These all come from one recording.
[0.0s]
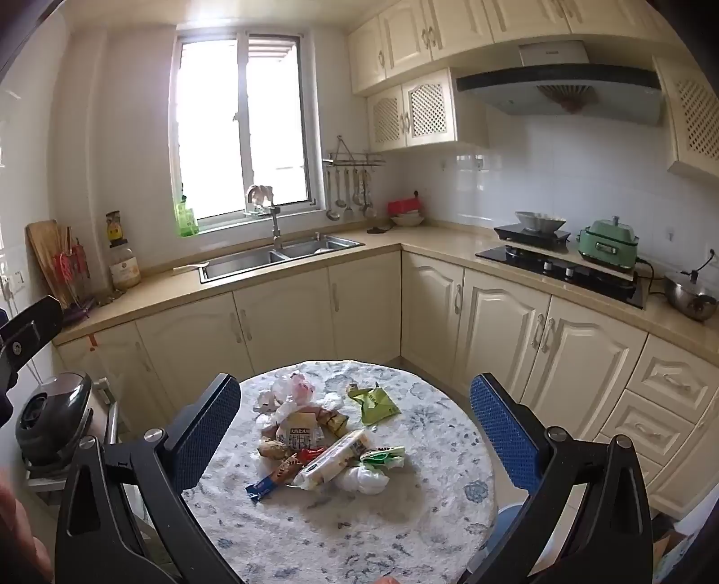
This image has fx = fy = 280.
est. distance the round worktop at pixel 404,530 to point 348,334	4 feet.
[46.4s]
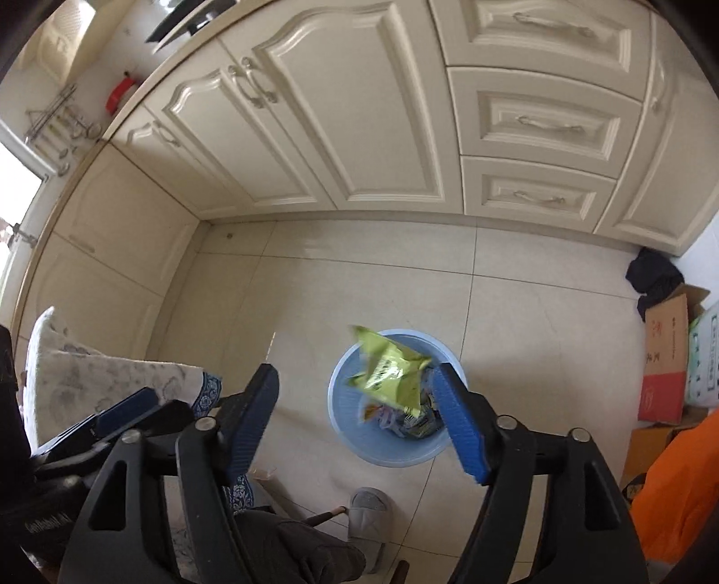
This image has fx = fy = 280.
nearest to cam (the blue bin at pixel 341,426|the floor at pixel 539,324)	The blue bin.
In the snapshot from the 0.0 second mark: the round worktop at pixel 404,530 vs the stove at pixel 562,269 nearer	The round worktop.
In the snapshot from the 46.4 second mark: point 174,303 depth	4 feet.
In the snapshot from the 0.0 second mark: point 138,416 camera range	3 feet.
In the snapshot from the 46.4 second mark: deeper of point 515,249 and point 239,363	Point 239,363.
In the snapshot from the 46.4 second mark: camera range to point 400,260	3 feet.
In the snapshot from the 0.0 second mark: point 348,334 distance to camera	5 feet.
